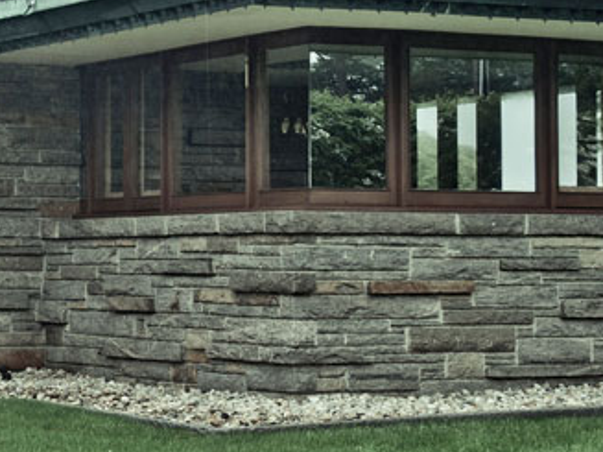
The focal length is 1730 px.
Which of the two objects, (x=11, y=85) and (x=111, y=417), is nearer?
(x=111, y=417)

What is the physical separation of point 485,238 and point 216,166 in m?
2.24

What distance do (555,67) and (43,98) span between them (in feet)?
14.9

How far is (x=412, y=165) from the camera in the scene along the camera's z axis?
1394cm

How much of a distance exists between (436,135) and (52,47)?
3335 mm

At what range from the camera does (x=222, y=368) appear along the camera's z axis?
1333 cm

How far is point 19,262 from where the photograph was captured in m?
15.5

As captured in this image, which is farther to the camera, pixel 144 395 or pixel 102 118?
pixel 102 118

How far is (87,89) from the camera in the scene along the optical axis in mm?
15866

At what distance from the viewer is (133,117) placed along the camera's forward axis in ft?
50.1

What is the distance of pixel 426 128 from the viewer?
1411 centimetres

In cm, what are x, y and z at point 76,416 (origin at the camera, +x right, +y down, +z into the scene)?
(-152, 129, 1166)

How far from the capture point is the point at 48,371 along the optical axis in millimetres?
15390

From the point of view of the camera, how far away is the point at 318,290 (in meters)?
13.0

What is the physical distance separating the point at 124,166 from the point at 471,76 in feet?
10.3

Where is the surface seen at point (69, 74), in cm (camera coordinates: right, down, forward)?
(-214, -140, 1591)

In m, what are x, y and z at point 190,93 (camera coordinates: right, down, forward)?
(-0.95, -1.14, 14.83)

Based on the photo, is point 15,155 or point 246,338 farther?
point 15,155

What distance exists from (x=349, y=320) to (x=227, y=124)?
218 centimetres

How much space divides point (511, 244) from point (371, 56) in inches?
72.6

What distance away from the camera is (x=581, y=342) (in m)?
14.2
